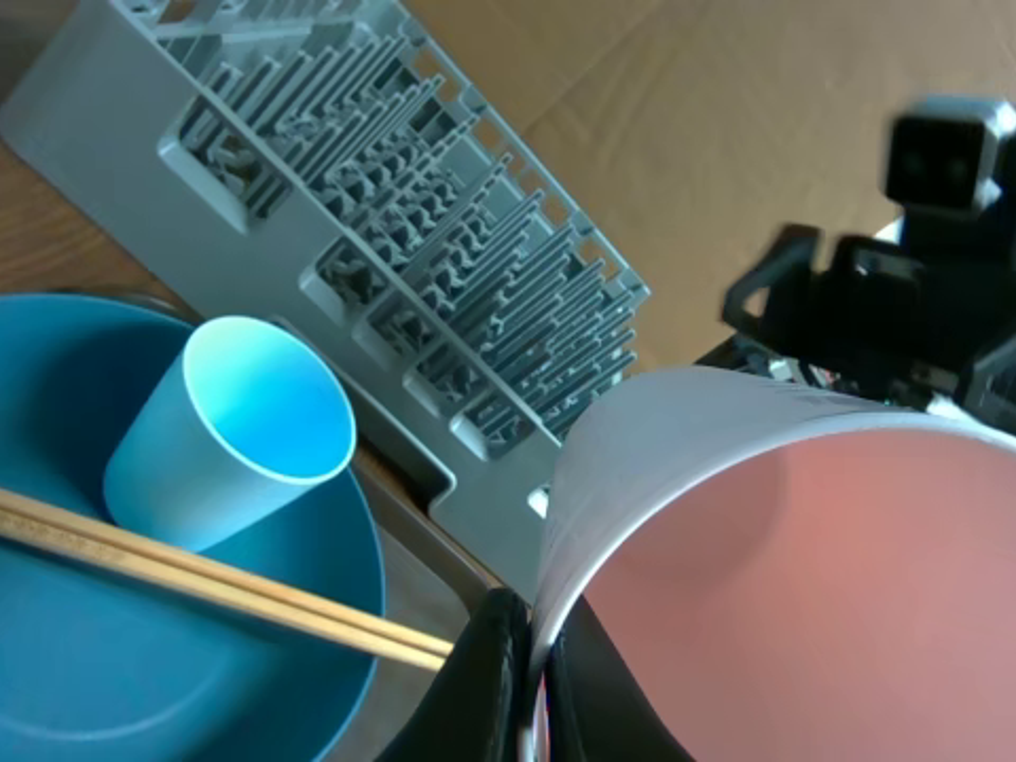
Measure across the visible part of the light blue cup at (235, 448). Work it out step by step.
True size ≈ 6.5 cm
Edge pixels: (153, 394), (301, 493)
Size in pixels = √((301 − 153)² + (493 − 394)²) = 178 px
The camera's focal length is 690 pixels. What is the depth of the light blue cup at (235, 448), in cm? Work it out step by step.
Distance = focal length × true size / size in pixels = 690 × 6.5 / 178 = 25.2 cm
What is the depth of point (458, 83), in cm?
76.3
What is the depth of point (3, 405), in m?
0.261
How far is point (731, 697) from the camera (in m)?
0.135
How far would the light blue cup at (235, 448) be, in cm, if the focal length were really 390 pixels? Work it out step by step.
Distance = focal length × true size / size in pixels = 390 × 6.5 / 178 = 14.2 cm
